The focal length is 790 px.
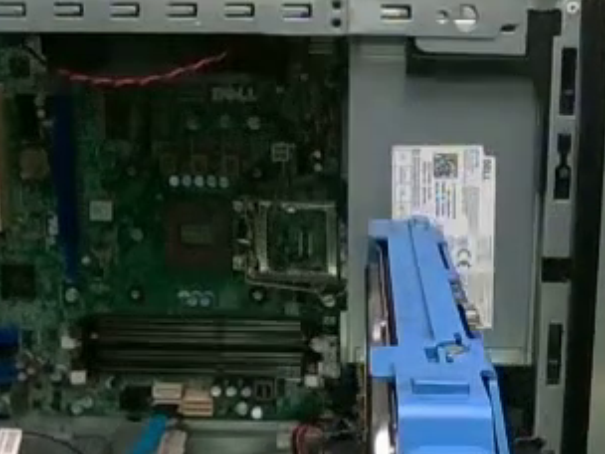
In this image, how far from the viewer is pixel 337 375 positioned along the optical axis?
48.2 centimetres

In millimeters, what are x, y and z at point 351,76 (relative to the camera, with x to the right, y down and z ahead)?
(20, -60, 312)

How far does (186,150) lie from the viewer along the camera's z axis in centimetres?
46.5

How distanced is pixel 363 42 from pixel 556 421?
6.85 inches

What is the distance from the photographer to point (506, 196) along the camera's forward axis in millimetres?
315

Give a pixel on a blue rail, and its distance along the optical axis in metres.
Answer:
[438,431], 0.136 metres

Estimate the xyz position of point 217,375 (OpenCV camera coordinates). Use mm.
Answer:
(-50, 89, 488)

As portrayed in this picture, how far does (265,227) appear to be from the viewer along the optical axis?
18.28 inches

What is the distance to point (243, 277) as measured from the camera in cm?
47.7

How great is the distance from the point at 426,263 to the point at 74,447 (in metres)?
0.351

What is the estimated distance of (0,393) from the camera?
50.7 centimetres

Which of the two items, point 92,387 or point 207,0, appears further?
point 92,387

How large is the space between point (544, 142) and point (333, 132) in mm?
167

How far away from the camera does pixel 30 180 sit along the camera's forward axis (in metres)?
0.476

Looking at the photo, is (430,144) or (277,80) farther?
(277,80)

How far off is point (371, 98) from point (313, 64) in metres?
0.140

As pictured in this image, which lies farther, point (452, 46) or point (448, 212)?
point (448, 212)

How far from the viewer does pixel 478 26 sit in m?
0.290
